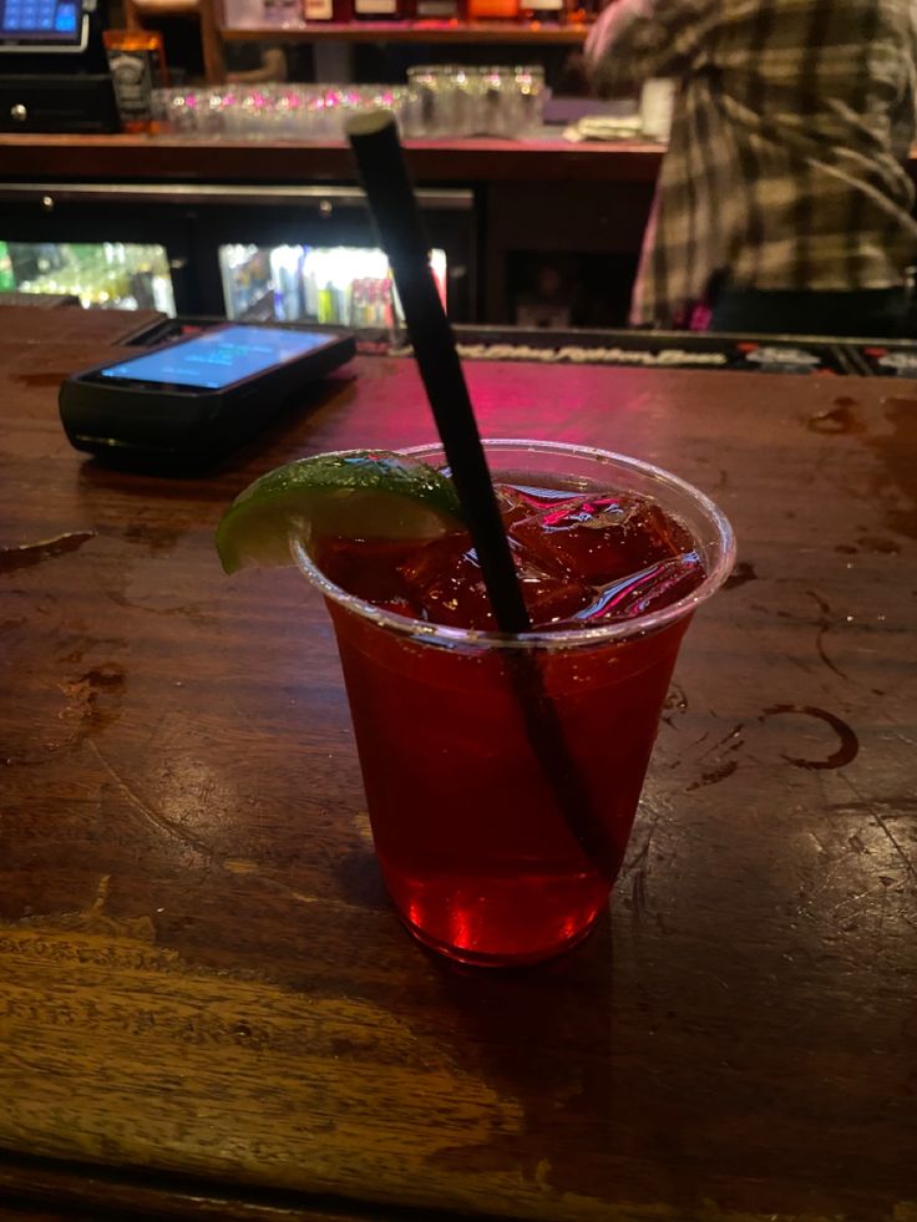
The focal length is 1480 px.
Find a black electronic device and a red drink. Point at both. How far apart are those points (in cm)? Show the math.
Black electronic device: at (196, 394), depth ≈ 57.0 cm
Red drink: at (477, 689), depth ≈ 29.7 cm
Gap in the image plane ≈ 14.5 cm
Depth gap = 57.0 - 29.7 = 27.3 cm
Straight-line distance = √(gap in the image plane² + depth gap²) = √(14.5² + 27.3²) = 30.9 cm
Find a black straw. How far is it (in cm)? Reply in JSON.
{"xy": [471, 466], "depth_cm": 27.9}
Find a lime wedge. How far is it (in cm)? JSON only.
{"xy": [337, 505], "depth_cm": 32.0}
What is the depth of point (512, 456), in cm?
38.1
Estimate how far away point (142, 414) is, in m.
0.56
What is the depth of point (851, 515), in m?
0.53
